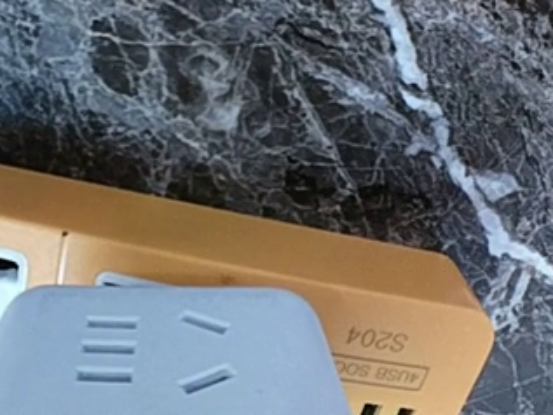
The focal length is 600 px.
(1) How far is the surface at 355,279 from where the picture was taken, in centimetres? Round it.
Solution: 13 cm
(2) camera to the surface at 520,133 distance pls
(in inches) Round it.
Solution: 6 in
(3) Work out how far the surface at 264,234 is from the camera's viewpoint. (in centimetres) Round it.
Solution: 14 cm
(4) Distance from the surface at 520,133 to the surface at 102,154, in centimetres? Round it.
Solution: 11 cm
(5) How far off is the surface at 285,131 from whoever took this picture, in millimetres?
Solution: 147 mm
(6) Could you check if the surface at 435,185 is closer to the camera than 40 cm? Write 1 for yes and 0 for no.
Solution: 1
